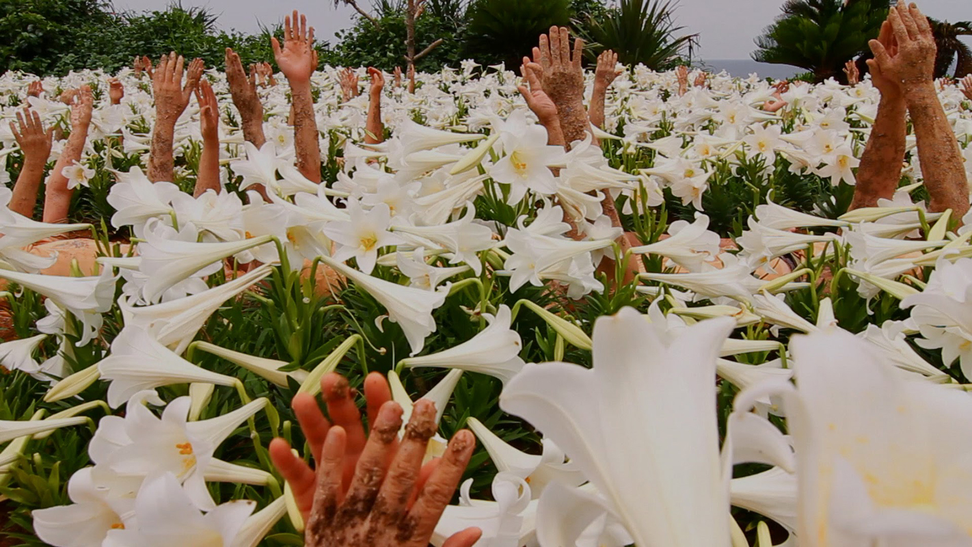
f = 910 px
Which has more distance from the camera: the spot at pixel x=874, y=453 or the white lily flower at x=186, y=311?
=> The white lily flower at x=186, y=311.
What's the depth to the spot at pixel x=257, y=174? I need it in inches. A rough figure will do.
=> Approximately 46 inches.
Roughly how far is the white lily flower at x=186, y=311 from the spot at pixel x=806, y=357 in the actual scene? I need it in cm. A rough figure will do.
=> Approximately 60 centimeters.
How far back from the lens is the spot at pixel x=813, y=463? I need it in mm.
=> Approximately 485 millimeters.
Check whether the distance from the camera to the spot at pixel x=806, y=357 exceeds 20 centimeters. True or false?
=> True.
